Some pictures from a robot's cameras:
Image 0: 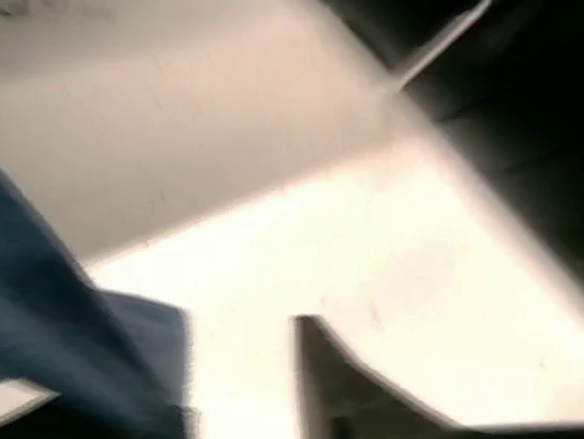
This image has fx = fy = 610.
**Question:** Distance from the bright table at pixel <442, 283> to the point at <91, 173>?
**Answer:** 21.5 cm

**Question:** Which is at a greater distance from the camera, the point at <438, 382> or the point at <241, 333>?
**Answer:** The point at <438, 382>

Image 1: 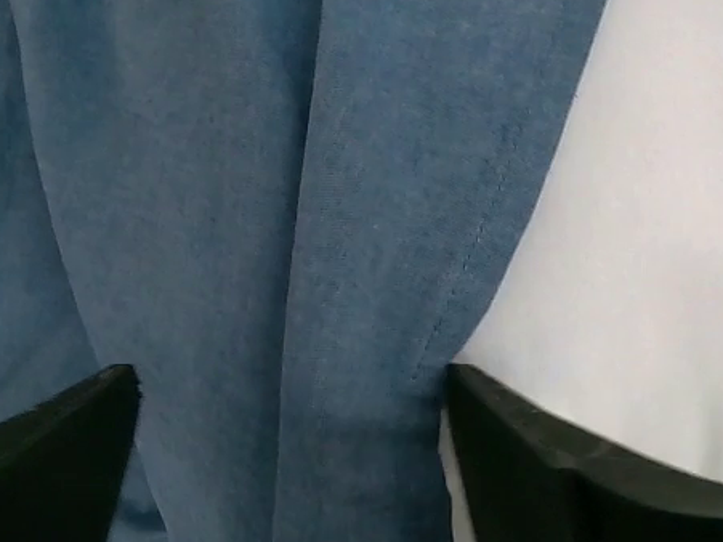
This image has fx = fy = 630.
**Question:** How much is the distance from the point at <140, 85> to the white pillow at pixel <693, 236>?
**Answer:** 16.0 cm

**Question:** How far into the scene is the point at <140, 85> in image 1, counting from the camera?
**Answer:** 19.0 cm

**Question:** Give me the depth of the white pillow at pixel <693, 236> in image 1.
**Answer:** 16.2 cm

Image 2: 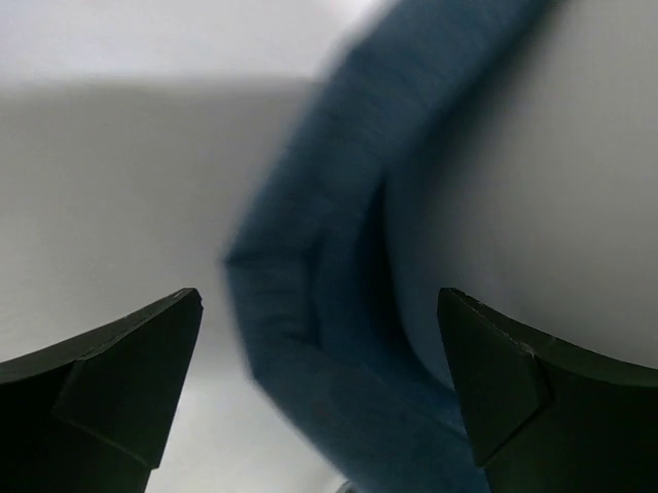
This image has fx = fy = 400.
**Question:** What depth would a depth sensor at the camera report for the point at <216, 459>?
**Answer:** 28.1 cm

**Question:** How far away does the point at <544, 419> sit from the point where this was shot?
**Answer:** 7.7 cm

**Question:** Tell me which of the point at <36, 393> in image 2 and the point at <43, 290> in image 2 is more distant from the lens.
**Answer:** The point at <43, 290> in image 2

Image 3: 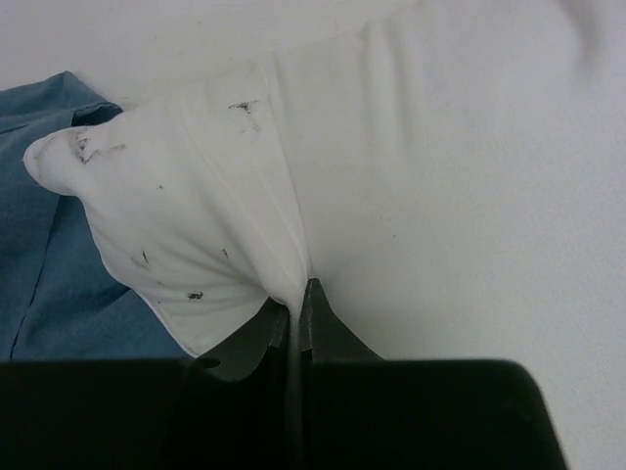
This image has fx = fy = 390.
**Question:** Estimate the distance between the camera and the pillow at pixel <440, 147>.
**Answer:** 26.5 cm

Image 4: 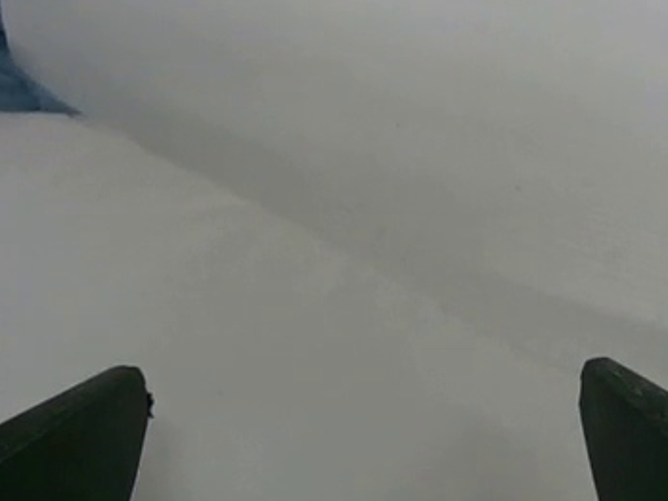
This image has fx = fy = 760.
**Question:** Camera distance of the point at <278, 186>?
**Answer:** 40.6 cm

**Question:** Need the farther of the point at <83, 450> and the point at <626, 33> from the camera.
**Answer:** The point at <626, 33>

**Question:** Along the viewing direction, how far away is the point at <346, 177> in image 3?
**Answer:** 25.7 cm

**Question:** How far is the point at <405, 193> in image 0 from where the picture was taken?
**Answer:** 37.5 cm

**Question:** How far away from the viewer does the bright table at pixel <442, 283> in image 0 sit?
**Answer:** 37.1 cm

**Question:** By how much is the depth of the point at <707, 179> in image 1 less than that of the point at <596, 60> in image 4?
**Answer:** 25.8 cm

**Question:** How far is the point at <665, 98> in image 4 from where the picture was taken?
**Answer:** 40.7 cm

